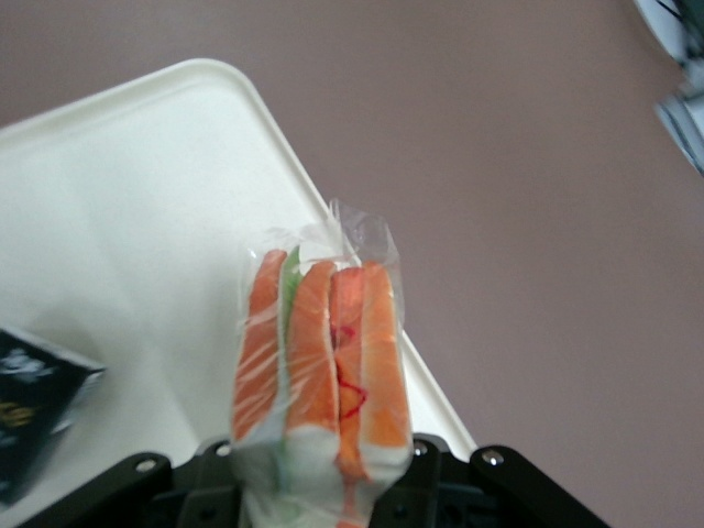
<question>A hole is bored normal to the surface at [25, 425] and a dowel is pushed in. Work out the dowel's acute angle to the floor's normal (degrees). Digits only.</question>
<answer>7</answer>
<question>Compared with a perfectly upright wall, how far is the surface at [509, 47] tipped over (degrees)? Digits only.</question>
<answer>90</answer>
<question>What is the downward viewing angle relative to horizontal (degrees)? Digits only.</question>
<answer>74</answer>
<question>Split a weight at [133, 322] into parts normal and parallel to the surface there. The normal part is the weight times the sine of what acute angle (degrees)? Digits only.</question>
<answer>90</answer>
